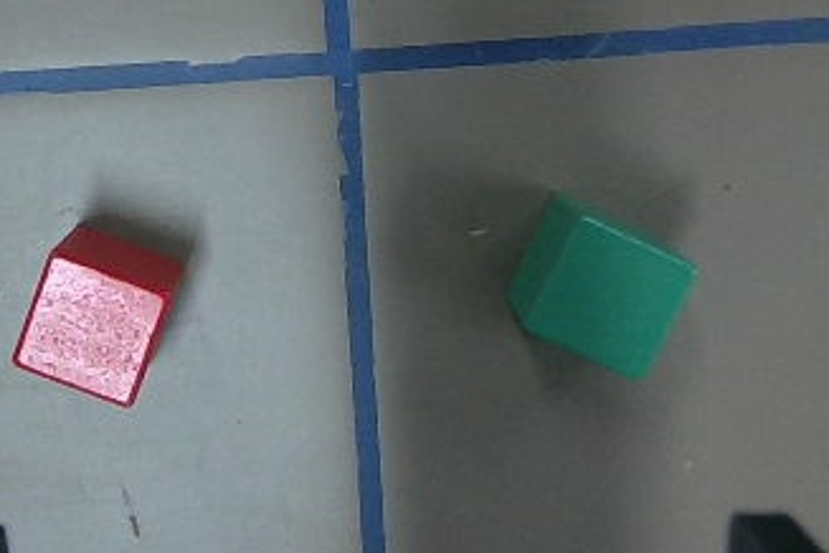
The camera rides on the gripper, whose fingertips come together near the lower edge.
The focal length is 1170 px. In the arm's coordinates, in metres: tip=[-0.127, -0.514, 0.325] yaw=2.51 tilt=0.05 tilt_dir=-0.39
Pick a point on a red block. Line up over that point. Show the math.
Red block: pixel (105, 290)
Where the gripper would land: (333, 168)
Offset right in the picture ≈ -0.088 m
Offset up in the picture ≈ -0.040 m
Picture right, in the arm's axes = (cos(yaw), sin(yaw)) = (cos(2.51), sin(2.51)) = (-0.807, 0.590)
Picture up, in the arm's axes = (-sin(yaw), cos(yaw)) = (-0.590, -0.807)
Move = offset right * picture right + offset up * picture up = -0.088 * (-0.807, 0.590) + (-0.040) * (-0.590, -0.807) = (0.095, -0.020) m
Goal = tip + move = (-0.127, -0.514) + (0.095, -0.020) = (-0.032, -0.534) m
Distance to move = sqrt(0.095^2 + (-0.020)^2) = 0.097 m
Already lined up (within 0.02 m)? 0.097 >= 0.02, so no
